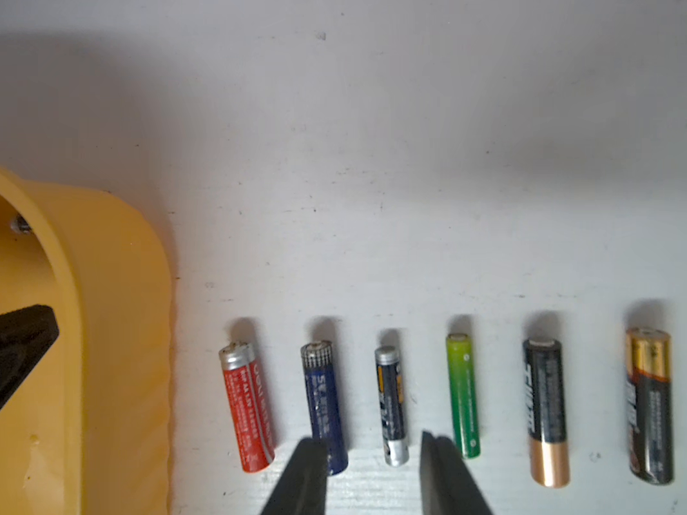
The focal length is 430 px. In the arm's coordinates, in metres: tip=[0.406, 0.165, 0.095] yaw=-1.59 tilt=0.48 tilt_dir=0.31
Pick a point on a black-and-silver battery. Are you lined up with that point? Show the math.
Black-and-silver battery: at (387, 353)
Going straight down, the gripper lands at: (401, 346)
Offset right in the image ≈ -0.005 m
Offset up in the image ≈ -0.001 m
Image right, in the arm's axes = (cos(yaw), sin(yaw)) = (cos(-1.59), sin(-1.59)) = (-0.019, -1.000)
Image up, in the arm's axes = (-sin(yaw), cos(yaw)) = (1.000, -0.019)
Move = offset right × image right + offset up × image up = -0.005 × (-0.019, -1.000) + (-0.001) × (1.000, -0.019) = (-0.001, 0.005) m
Goal = tip + move = (0.406, 0.165) + (-0.001, 0.005) = (0.405, 0.170) m
Distance to move = √((-0.001)² + 0.005²) = 0.005 m
Lined up (within 0.02 m)? 0.005 < 0.02, so yes
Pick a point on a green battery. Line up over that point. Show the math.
Green battery: at (455, 342)
Going straight down, the gripper lands at: (401, 346)
Offset right in the image ≈ 0.021 m
Offset up in the image ≈ 0.004 m
Image right, in the arm's axes = (cos(yaw), sin(yaw)) = (cos(-1.59), sin(-1.59)) = (-0.019, -1.000)
Image up, in the arm's axes = (-sin(yaw), cos(yaw)) = (1.000, -0.019)
Move = offset right × image right + offset up × image up = 0.021 × (-0.019, -1.000) + 0.004 × (1.000, -0.019) = (0.004, -0.021) m
Goal = tip + move = (0.406, 0.165) + (0.004, -0.021) = (0.410, 0.144) m
Distance to move = √(0.004² + (-0.021)²) = 0.021 m
Lined up before the move (within 0.02 m)? 0.021 ≥ 0.02, so no
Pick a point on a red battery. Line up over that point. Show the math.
Red battery: at (241, 369)
Going straight down, the gripper lands at: (401, 346)
Offset right in the image ≈ -0.064 m
Offset up in the image ≈ -0.010 m
Image right, in the arm's axes = (cos(yaw), sin(yaw)) = (cos(-1.59), sin(-1.59)) = (-0.019, -1.000)
Image up, in the arm's axes = (-sin(yaw), cos(yaw)) = (1.000, -0.019)
Move = offset right × image right + offset up × image up = -0.064 × (-0.019, -1.000) + (-0.010) × (1.000, -0.019) = (-0.009, 0.064) m
Goal = tip + move = (0.406, 0.165) + (-0.009, 0.064) = (0.397, 0.229) m
Distance to move = √((-0.009)² + 0.064²) = 0.065 m
Lined up before the move (within 0.02 m)? 0.065 ≥ 0.02, so no
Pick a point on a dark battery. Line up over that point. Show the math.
Dark battery: at (649, 367)
Going straight down, the gripper lands at: (401, 346)
Offset right in the image ≈ 0.087 m
Offset up in the image ≈ 0.001 m
Image right, in the arm's axes = (cos(yaw), sin(yaw)) = (cos(-1.59), sin(-1.59)) = (-0.019, -1.000)
Image up, in the arm's axes = (-sin(yaw), cos(yaw)) = (1.000, -0.019)
Move = offset right × image right + offset up × image up = 0.087 × (-0.019, -1.000) + 0.001 × (1.000, -0.019) = (-0.001, -0.087) m
Goal = tip + move = (0.406, 0.165) + (-0.001, -0.087) = (0.405, 0.078) m
Distance to move = √((-0.001)² + (-0.087)²) = 0.087 m
Lined up before the move (within 0.02 m)? 0.087 ≥ 0.02, so no
